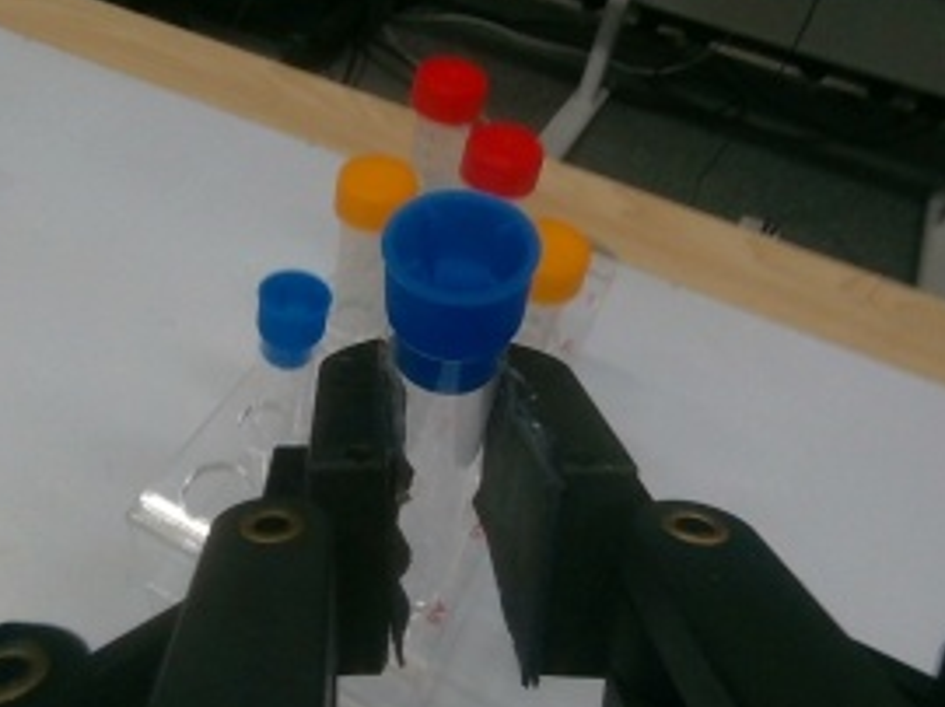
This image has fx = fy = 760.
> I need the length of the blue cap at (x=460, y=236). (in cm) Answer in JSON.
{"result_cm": 2.0}
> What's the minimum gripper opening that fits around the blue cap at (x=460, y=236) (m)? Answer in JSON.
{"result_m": 0.012}
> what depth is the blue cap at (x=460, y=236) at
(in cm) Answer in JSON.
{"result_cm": 7.0}
